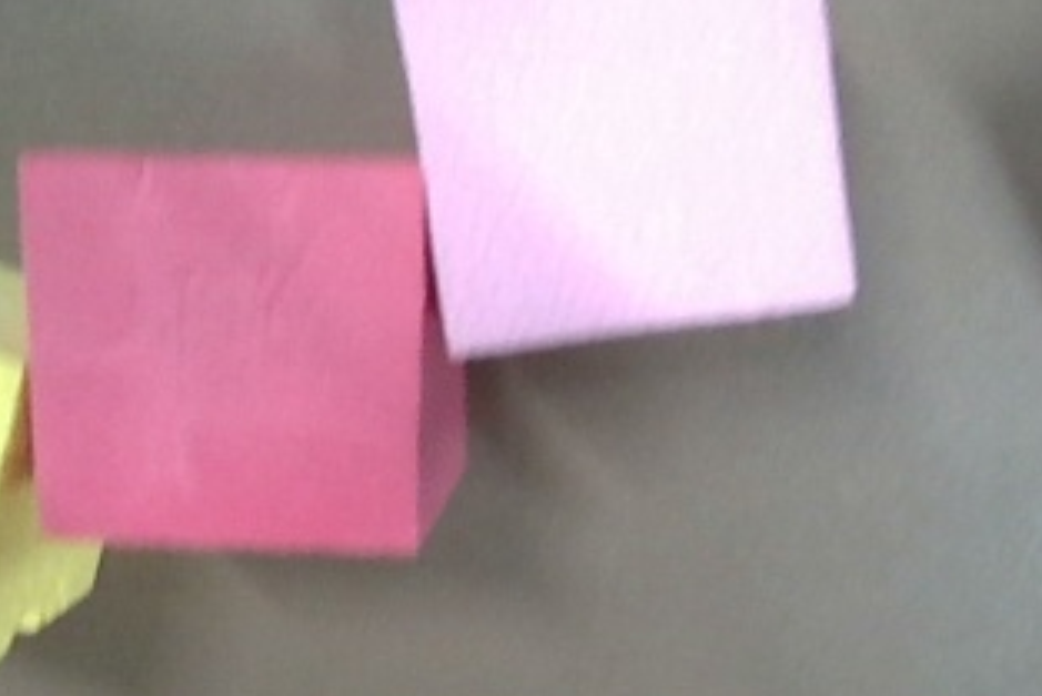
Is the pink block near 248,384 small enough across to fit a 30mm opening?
No
